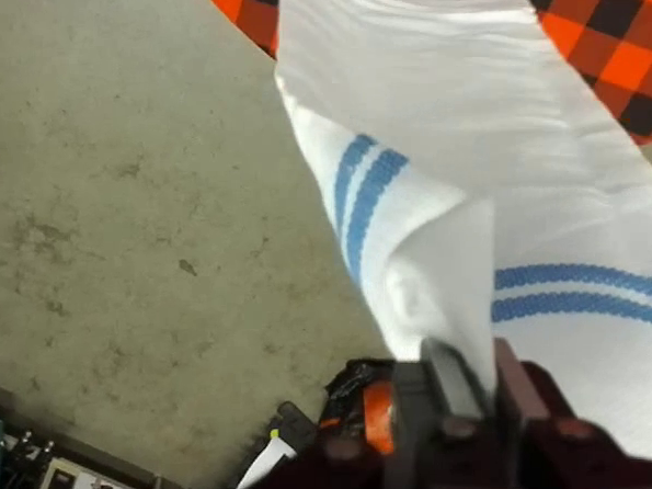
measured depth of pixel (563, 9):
2.6 feet
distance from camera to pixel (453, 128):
0.8 feet
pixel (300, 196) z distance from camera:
5.9 feet
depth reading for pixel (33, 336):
6.8 feet
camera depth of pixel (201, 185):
5.9 feet
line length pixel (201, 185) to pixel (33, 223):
1.4 feet
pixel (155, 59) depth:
5.4 feet
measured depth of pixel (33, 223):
6.2 feet
